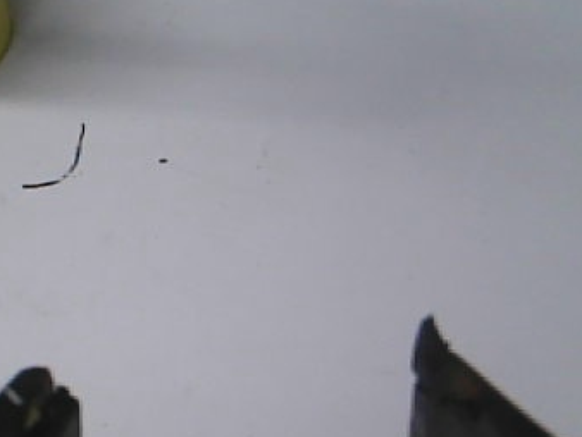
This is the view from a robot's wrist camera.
The depth of the spot at pixel (185, 195) exceeds that of the spot at pixel (526, 429) by 24.8 centimetres.
distance from the spot at pixel (185, 195) to the spot at pixel (393, 6) is roughly 13.3 centimetres
The distance separating the spot at pixel (403, 186) and the spot at pixel (43, 417) is roughly 26.9 centimetres.
The depth of the spot at pixel (99, 109) is 35.2 centimetres.
Out of the spot at pixel (393, 6) and the spot at pixel (396, 391), the one further from the camera is the spot at pixel (393, 6).
